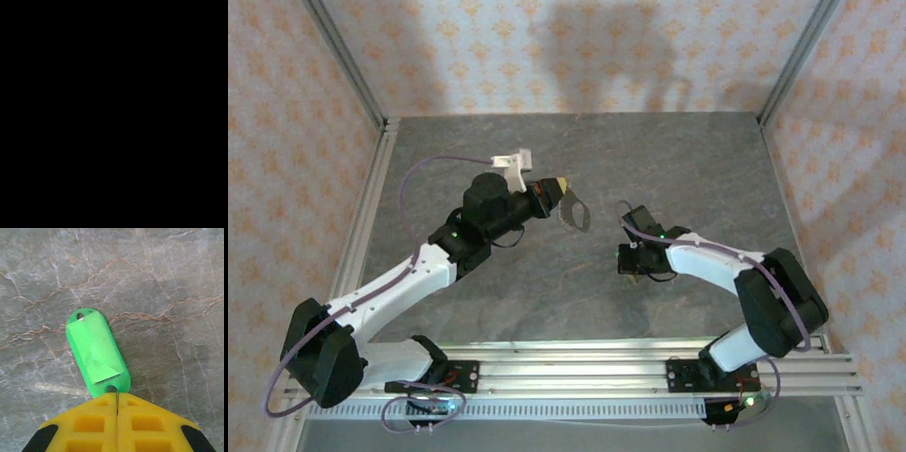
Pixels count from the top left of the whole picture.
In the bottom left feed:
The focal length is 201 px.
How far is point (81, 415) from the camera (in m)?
0.071
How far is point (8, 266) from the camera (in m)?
0.104
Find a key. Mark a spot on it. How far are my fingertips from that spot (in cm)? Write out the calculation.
Where the fingertips would meet: pixel (119, 402), depth: about 9.3 cm
Key: pixel (95, 352), depth: about 9.9 cm
Ahead = object depth - fingertip depth = 9.9 - 9.3 = 0.6 cm
Right of the fingertips: about -1.2 cm
Down from the fingertips: about -2.3 cm
Total distance = sqrt(ahead^2 + right^2 + down^2) = sqrt(0.6^2 + (-1.2)^2 + (-2.3)^2) = 2.7 cm
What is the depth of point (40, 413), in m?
0.112
